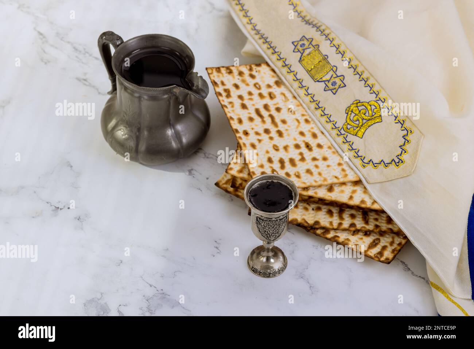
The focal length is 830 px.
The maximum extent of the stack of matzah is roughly 266 millimetres.
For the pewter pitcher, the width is 114 millimetres.
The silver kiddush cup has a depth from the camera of 748 millimetres.
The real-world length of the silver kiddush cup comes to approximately 94 millimetres.
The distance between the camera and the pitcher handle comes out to 838 millimetres.
